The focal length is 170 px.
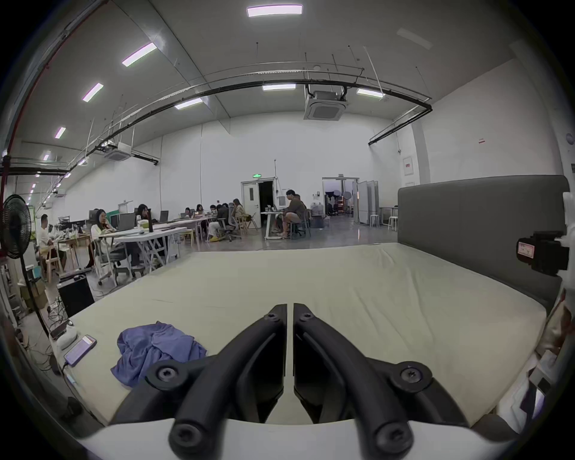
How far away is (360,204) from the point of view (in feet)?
22.774

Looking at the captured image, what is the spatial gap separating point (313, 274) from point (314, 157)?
703.6 centimetres

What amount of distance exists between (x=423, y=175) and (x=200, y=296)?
8.697m

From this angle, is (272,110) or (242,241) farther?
(272,110)

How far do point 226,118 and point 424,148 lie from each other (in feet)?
29.514

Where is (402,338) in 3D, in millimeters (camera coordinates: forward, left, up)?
(342, -319, -302)

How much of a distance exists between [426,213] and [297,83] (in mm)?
3846

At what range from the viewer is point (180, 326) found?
1.442 feet

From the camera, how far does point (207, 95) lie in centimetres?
289.8

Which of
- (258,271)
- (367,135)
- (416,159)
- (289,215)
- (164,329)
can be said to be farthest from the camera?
(367,135)

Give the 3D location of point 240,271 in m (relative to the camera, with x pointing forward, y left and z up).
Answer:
(0.987, 0.283, -0.246)

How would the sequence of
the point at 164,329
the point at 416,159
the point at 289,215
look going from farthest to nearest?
the point at 416,159
the point at 289,215
the point at 164,329

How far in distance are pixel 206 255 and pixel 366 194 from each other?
21.484ft

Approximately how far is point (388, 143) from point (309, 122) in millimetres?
4077

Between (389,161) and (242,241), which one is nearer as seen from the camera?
(242,241)

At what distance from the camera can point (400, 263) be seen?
2.971ft

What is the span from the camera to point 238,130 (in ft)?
21.713

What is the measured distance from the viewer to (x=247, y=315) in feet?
1.778

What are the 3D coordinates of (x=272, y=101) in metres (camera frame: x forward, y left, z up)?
(5.699, 0.620, 5.279)

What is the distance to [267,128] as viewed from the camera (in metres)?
6.672

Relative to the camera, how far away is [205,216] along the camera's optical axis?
454.7 centimetres

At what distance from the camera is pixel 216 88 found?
2790 mm

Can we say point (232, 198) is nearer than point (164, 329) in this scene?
No
